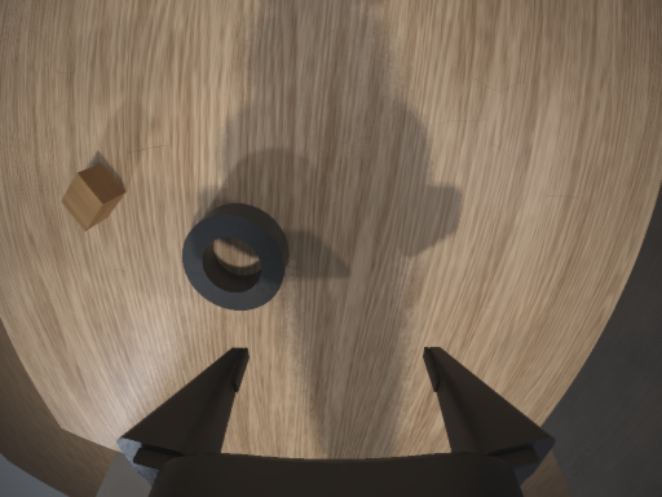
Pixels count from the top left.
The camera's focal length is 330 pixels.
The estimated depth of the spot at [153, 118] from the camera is 14.9 cm.
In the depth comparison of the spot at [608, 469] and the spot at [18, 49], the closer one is the spot at [18, 49].
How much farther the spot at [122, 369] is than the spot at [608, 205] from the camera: 6.5 cm.
